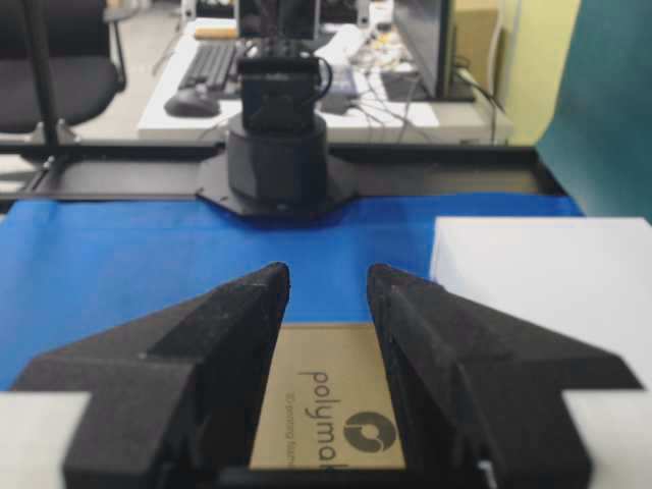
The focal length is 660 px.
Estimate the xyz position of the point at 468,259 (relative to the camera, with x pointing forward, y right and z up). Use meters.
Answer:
(0.432, 0.095, -0.003)

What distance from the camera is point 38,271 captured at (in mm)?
543

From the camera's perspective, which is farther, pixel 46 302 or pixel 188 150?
pixel 188 150

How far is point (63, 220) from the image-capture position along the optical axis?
617 mm

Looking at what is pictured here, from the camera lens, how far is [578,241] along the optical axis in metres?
0.452

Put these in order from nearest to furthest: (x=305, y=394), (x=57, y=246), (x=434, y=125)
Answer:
(x=305, y=394)
(x=57, y=246)
(x=434, y=125)

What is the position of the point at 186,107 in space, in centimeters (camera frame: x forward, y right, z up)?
(102.6, -20.9, 22.7)

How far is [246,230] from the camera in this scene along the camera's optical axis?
60.5cm

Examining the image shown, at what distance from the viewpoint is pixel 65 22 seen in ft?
6.283

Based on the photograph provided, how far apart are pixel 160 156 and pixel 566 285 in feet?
1.647

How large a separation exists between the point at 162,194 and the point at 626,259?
1.432 ft

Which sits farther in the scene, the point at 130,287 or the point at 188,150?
the point at 188,150

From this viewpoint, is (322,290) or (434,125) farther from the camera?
(434,125)

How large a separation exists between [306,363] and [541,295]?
0.153 m

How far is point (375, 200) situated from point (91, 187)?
294mm

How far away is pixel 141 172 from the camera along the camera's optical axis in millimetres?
723

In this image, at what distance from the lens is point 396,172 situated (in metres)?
0.727

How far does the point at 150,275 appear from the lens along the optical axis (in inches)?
21.28

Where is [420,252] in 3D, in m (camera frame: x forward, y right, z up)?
(0.578, 0.086, 0.002)

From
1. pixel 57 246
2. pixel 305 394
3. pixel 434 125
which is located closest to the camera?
pixel 305 394

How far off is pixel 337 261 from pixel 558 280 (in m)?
0.202

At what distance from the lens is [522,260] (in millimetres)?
430

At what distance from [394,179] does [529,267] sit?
0.305 m
